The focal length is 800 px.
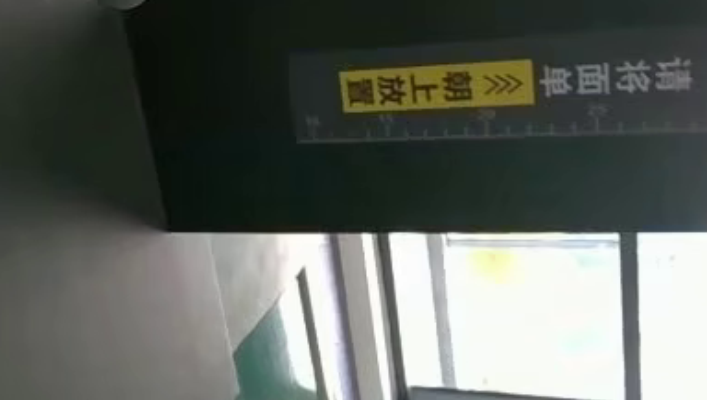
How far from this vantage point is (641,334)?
3.22m

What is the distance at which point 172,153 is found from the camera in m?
0.45

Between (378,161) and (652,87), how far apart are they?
133 mm

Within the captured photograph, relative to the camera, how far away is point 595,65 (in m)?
0.37

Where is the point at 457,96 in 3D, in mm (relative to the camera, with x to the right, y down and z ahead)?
(49, -51, 394)

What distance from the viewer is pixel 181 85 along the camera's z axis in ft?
1.41

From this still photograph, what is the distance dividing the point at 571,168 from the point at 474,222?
2.18 inches

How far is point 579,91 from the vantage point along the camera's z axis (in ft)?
1.24

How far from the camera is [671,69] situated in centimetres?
36.2

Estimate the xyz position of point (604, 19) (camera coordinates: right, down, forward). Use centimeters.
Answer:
(11.0, -8.0, 36.2)

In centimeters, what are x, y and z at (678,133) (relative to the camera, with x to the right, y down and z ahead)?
(14.3, -3.0, 37.2)

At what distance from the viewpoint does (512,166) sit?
0.40 m

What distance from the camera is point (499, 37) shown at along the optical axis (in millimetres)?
378

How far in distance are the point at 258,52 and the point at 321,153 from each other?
0.06 metres

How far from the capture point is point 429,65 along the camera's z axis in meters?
0.39
